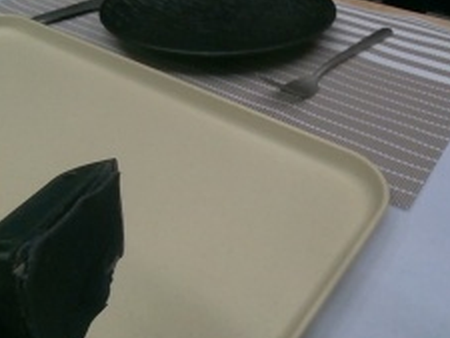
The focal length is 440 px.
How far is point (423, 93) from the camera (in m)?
0.321
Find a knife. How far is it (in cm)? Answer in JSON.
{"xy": [89, 5], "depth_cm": 43.7}
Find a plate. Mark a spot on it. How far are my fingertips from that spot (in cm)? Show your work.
Where the fingertips would meet: pixel (295, 184), depth ≈ 11.2 cm
Plate: pixel (189, 13), depth ≈ 40.7 cm
Forward = object depth - fingertip depth = 40.7 - 11.2 = 29.5 cm
Right of the fingertips ≈ -7.6 cm
Down from the fingertips ≈ -14.4 cm
Total distance = √(forward² + right² + down²) = √(29.5² + (-7.6)² + (-14.4)²) = 33.7 cm
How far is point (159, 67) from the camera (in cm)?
33.8
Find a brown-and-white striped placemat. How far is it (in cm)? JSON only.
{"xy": [387, 109], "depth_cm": 30.3}
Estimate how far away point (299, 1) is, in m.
0.418
